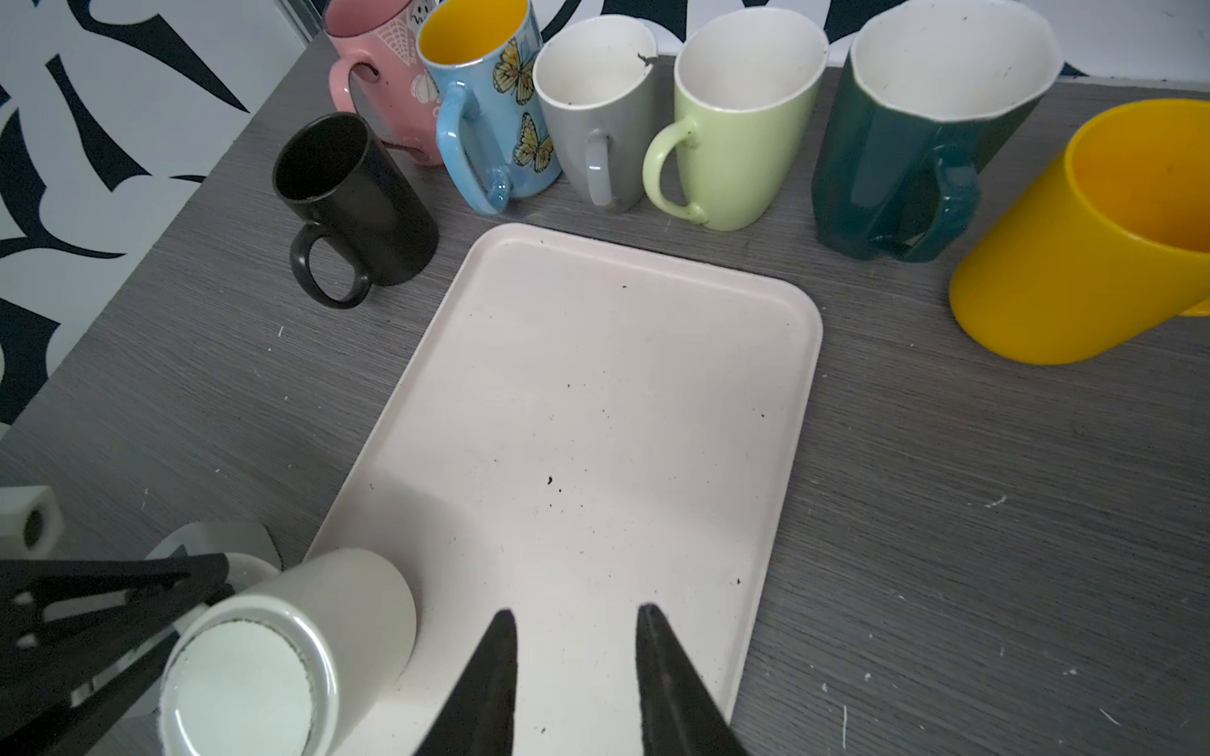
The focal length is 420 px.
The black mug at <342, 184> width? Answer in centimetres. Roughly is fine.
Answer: Roughly 9 centimetres
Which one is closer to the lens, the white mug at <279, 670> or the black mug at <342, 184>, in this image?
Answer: The white mug
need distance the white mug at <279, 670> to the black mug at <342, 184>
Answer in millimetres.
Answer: Roughly 266 millimetres
